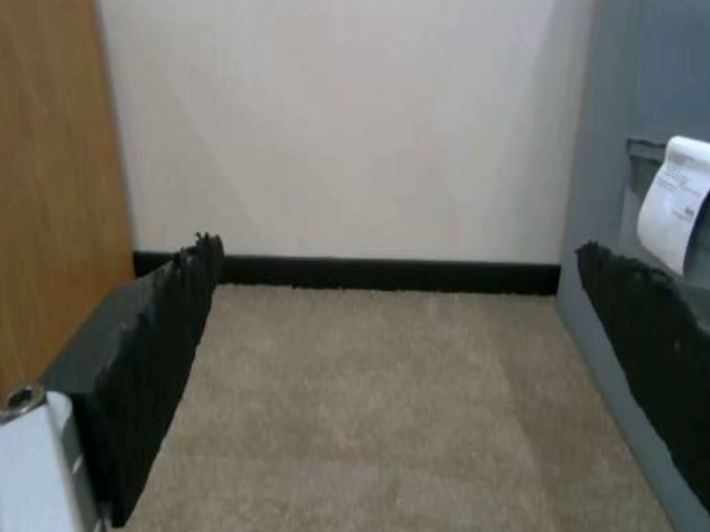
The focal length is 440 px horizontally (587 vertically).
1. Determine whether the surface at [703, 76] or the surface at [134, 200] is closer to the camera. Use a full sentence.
Of the surface at [703, 76] and the surface at [134, 200], the lower depth value goes to the surface at [703, 76].
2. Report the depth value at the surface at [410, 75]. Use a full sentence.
The surface at [410, 75] has a depth from the camera of 74.8 centimeters.
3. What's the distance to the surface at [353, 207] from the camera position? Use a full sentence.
The estimated depth of the surface at [353, 207] from the camera is 82.4 centimeters.
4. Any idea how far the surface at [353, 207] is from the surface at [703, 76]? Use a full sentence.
The segment joining the surface at [353, 207] and the surface at [703, 76] has a length of 54.1 centimeters.
